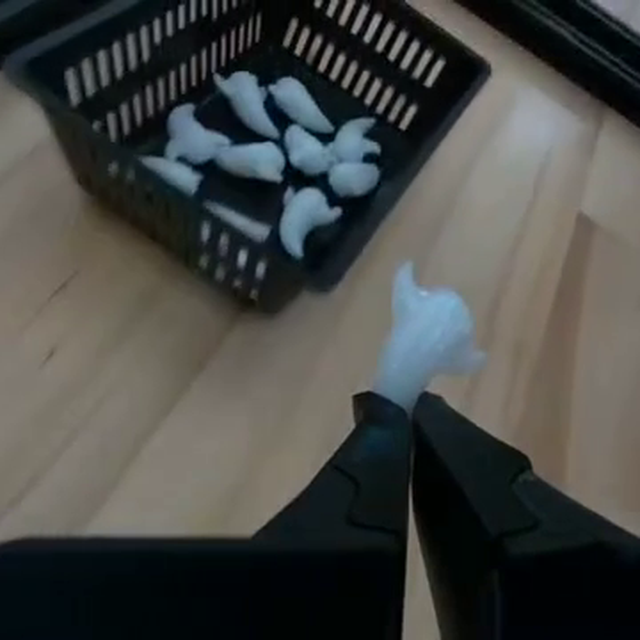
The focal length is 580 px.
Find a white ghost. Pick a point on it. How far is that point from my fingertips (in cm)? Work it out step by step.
Where the fingertips would meet: pixel (420, 425), depth ≈ 11.0 cm
White ghost: pixel (294, 98), depth ≈ 26.0 cm
Ahead = object depth − fingertip depth = 26.0 − 11.0 = 15.0 cm
Right of the fingertips ≈ -4.3 cm
Down from the fingertips ≈ -12.1 cm
Straight-line distance = √(ahead² + right² + down²) = √(15.0² + (-4.3)² + (-12.1)²) = 19.7 cm
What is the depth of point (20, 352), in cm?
17.9
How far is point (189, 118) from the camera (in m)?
0.235
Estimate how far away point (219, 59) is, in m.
0.252
